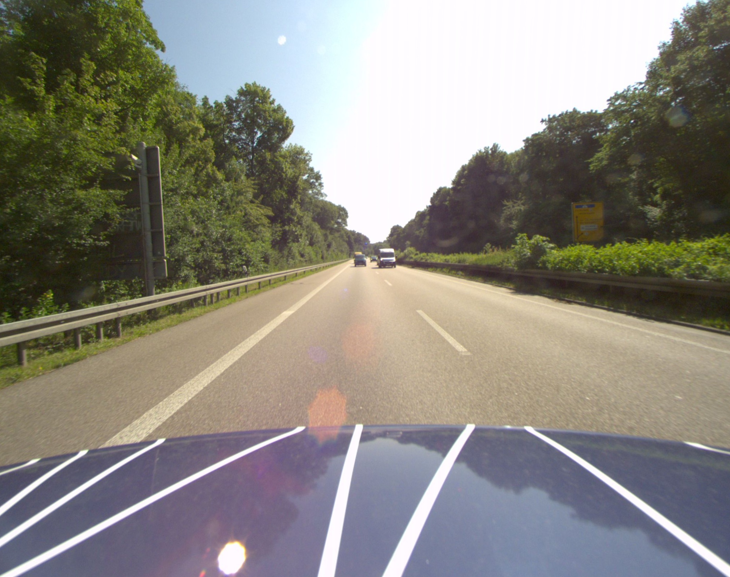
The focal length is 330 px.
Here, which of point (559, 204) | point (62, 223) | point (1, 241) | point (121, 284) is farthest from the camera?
point (559, 204)

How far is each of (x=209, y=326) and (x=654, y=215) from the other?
34829 mm

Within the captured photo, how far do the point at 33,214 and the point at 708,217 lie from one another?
35690mm

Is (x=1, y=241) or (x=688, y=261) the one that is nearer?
(x=1, y=241)

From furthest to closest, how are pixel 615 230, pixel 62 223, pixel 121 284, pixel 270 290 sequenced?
pixel 615 230 > pixel 270 290 > pixel 121 284 > pixel 62 223

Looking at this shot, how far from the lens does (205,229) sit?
14.9m

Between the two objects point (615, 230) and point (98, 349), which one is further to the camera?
point (615, 230)

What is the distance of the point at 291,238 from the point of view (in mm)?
32767

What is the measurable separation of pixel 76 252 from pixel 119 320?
2.14 metres

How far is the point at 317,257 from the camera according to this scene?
53529mm

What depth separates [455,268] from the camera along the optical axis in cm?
2510

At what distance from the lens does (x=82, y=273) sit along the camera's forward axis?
25.3ft

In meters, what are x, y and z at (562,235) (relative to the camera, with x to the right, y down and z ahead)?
(23.54, -6.41, 39.34)

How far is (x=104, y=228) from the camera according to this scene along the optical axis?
28.2 ft

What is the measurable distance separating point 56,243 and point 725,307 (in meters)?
13.1

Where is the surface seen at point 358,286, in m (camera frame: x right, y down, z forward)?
(-0.37, -0.14, 18.01)

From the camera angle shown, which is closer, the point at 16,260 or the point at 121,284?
the point at 16,260

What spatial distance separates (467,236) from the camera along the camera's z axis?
68097mm

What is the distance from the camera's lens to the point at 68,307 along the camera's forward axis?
7.46 meters

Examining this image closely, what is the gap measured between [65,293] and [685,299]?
13.6m

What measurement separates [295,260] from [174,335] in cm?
3048

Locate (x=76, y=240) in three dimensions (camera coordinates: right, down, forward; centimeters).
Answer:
(-621, -104, 693)

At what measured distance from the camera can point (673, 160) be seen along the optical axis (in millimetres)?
26159
